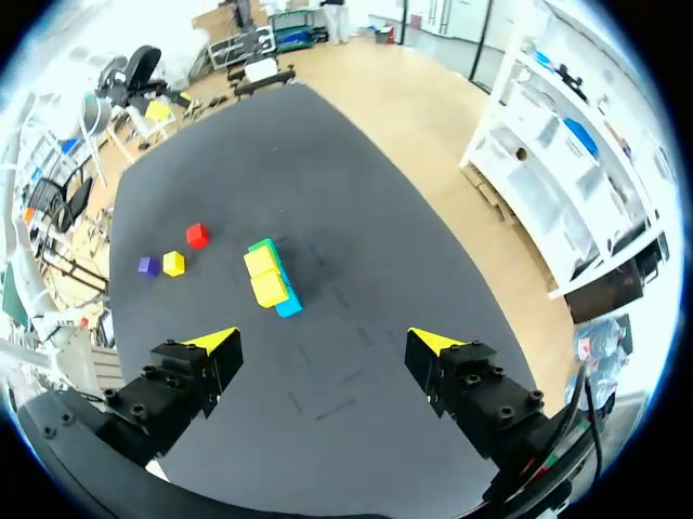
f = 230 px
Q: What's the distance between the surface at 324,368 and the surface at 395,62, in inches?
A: 135.9 inches.
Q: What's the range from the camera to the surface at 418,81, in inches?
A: 76.3 inches.
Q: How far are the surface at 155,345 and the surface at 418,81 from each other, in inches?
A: 117.4 inches.
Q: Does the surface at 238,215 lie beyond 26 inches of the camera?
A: Nope.
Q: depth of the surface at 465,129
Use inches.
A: 61.3 inches.
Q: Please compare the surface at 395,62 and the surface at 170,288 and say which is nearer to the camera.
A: The surface at 170,288.
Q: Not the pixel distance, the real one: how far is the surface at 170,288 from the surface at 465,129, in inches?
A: 87.8 inches.
